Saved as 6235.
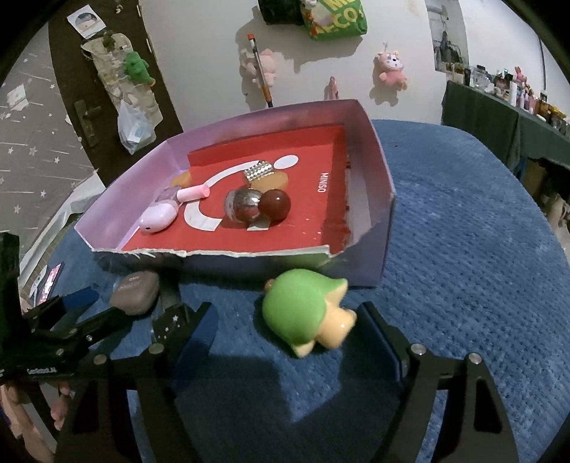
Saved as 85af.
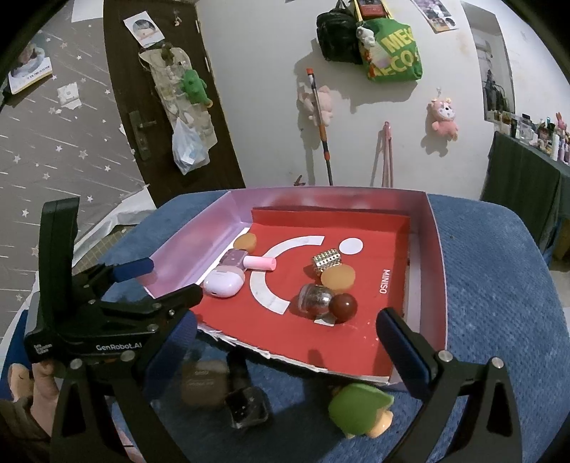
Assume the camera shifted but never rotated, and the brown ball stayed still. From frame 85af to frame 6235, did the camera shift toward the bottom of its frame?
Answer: yes
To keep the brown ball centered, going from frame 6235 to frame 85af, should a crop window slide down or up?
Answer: down
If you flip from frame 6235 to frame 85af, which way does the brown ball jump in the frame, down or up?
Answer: down
